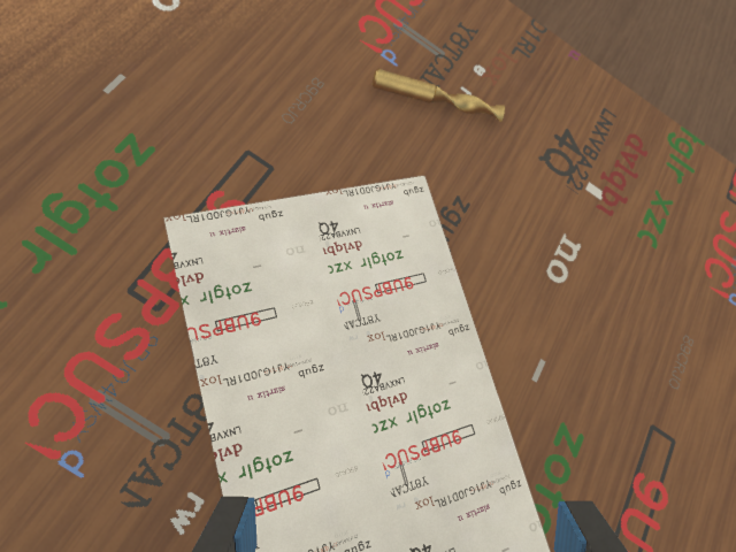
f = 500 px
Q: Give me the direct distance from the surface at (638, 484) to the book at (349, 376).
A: about 0.205 meters
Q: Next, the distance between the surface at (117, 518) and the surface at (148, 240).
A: about 0.142 meters
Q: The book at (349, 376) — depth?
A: about 0.257 meters
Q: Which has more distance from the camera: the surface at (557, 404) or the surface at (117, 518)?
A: the surface at (557, 404)
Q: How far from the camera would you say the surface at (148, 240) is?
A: about 0.279 meters
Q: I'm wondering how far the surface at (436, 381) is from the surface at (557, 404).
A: about 0.097 meters
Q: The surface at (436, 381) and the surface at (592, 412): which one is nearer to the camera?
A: the surface at (436, 381)
